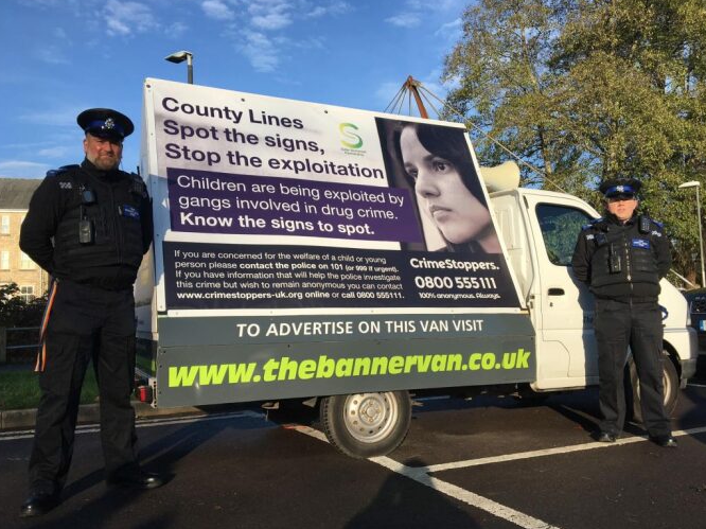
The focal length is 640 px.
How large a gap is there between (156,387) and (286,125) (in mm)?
2128

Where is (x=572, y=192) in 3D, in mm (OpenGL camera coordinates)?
(6208, 2035, -18008)

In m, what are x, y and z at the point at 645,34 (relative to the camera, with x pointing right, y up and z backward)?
(8.68, 6.84, -18.95)

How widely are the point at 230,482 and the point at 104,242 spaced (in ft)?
5.78

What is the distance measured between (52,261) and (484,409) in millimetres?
4722

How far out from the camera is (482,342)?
4786mm

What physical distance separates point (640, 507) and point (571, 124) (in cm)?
1580

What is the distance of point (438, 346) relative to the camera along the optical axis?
4.63 meters

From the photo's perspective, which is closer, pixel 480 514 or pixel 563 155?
pixel 480 514

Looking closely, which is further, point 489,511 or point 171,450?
point 171,450

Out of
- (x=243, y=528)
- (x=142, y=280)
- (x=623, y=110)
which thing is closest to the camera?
(x=243, y=528)

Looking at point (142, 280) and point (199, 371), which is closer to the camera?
point (199, 371)

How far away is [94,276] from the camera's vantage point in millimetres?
3768

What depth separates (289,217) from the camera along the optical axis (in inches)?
175

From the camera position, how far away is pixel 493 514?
11.5 ft

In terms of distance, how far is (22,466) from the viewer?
470 cm

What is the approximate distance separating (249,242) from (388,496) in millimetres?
1833

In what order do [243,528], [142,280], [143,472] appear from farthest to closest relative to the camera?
[142,280]
[143,472]
[243,528]

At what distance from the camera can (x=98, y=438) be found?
5.67 metres

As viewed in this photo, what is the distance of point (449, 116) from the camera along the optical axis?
20.1 meters

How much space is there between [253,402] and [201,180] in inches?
59.7

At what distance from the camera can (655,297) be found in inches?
203

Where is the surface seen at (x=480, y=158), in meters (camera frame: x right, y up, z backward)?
(3.94, 3.27, -19.68)
